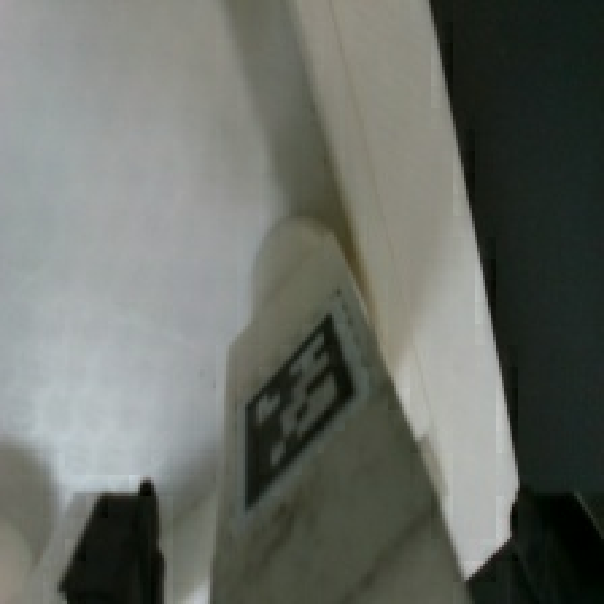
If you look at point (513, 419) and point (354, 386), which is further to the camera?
point (513, 419)

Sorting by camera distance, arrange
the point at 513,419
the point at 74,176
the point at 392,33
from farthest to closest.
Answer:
1. the point at 513,419
2. the point at 74,176
3. the point at 392,33

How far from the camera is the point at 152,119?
0.118 meters

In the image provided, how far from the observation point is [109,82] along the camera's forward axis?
115mm

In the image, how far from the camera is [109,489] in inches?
5.37

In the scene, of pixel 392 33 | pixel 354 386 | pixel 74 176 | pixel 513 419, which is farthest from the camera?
pixel 513 419

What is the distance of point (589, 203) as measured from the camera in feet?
0.470

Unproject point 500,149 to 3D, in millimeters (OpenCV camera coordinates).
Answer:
(61, -26, 135)

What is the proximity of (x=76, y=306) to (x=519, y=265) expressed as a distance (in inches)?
5.51

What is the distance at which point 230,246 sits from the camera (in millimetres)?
127

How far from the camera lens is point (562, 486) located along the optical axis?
16.4 centimetres

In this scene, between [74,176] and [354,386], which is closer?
[354,386]

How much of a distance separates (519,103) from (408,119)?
0.055 metres

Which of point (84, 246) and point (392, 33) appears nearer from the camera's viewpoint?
point (392, 33)

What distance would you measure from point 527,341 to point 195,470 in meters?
0.116

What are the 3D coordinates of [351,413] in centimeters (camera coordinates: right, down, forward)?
(0.7, 1.1, 6.9)

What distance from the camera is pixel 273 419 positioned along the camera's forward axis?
0.265ft

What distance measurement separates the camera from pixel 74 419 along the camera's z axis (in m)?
0.131

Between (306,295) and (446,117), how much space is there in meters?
0.042

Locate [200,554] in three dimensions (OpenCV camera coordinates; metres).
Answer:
(-0.034, 0.046, 0.137)

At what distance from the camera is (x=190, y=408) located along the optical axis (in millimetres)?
135

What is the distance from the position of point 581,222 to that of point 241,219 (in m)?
0.113
